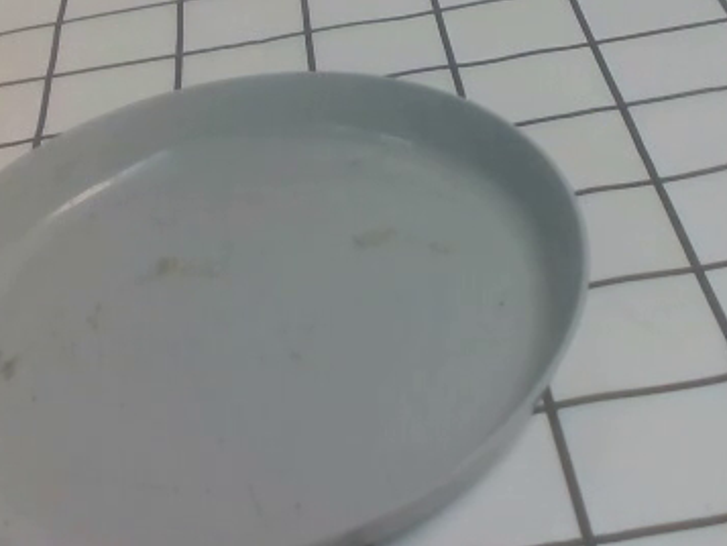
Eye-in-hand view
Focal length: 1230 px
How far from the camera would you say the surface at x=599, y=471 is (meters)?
Approximately 0.285 m.
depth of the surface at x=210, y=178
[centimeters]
Approximately 39.3 cm.
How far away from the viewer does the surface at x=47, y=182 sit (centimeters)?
Approximately 38.8 cm.
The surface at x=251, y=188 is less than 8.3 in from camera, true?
Nope.
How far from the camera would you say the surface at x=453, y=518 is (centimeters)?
Approximately 28.2 cm.
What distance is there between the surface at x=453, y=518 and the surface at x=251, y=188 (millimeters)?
Approximately 143 mm.
